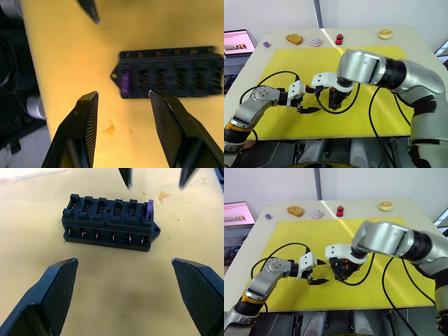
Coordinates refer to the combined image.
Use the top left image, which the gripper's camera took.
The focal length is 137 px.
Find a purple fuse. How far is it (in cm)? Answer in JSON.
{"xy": [125, 80], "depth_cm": 11.4}
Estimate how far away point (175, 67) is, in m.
0.106
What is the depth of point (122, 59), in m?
0.113
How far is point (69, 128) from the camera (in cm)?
6.3
